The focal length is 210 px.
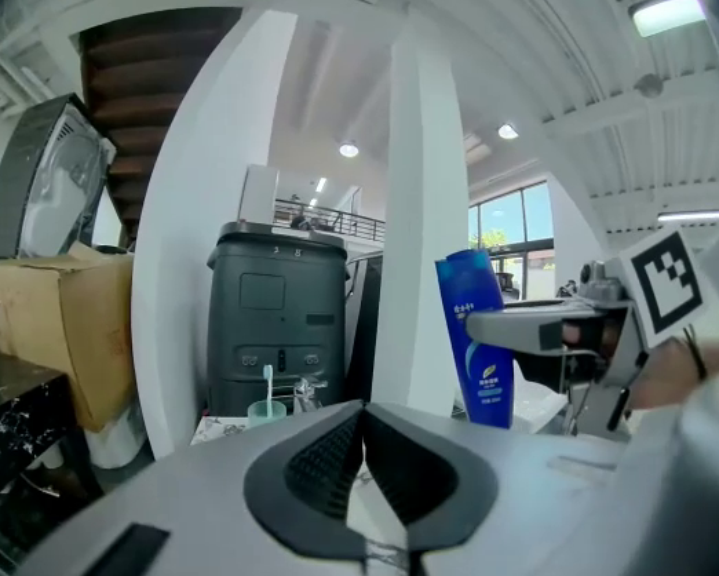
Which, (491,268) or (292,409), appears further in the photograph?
(292,409)

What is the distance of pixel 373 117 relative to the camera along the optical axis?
159.52 inches

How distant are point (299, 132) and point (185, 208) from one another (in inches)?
205.78

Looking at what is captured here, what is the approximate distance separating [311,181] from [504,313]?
6.24 metres

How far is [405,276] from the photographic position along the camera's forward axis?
0.65m

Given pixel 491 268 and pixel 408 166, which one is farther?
pixel 408 166

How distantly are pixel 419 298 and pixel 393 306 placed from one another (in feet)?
0.46

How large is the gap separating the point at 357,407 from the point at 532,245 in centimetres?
640.2

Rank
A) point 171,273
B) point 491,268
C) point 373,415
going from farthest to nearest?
point 171,273 → point 491,268 → point 373,415

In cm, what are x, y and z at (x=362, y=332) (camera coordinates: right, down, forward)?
(1.9, 23.6, 107.4)

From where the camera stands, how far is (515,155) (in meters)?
4.01

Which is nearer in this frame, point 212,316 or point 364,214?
point 212,316

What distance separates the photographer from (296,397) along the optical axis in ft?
1.21

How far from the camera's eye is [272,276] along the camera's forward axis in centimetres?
70.5

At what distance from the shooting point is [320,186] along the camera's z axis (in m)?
5.61

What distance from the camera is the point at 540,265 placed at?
441.6 cm

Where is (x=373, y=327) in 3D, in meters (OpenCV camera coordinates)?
(0.072, 0.195, 1.015)

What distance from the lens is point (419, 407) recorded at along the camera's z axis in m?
0.57

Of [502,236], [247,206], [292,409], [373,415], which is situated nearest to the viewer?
[373,415]

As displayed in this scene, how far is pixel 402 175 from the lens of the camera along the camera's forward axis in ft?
2.29

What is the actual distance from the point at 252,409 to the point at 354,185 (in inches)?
248.09

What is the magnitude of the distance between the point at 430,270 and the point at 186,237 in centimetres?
88.8

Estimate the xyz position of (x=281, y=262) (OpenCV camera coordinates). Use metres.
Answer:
(-0.280, -0.094, 0.721)
